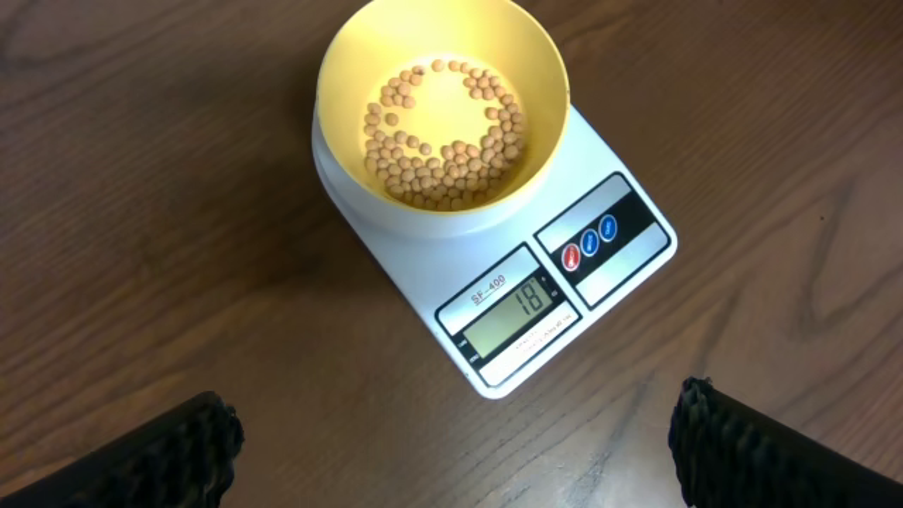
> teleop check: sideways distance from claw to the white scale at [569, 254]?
right 6.7 cm
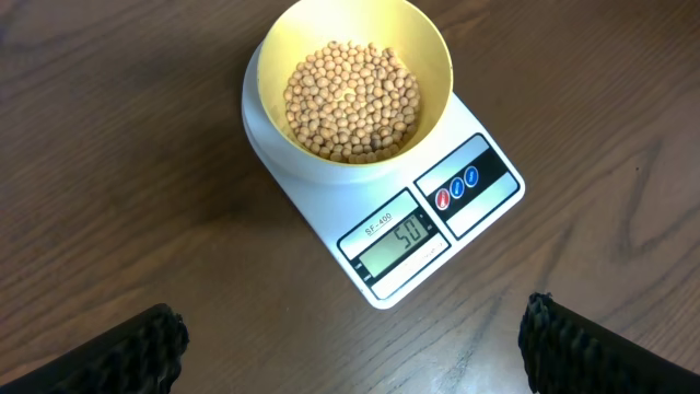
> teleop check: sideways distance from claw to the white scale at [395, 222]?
right 3.1 cm
